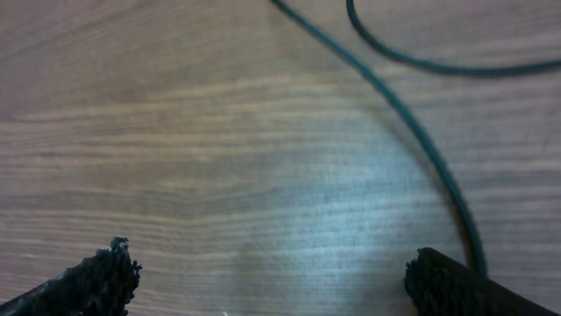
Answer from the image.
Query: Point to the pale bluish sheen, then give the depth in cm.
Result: (351, 211), 14 cm
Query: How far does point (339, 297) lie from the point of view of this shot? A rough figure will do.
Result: 13 cm
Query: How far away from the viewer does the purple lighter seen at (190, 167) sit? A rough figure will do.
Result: no purple lighter visible
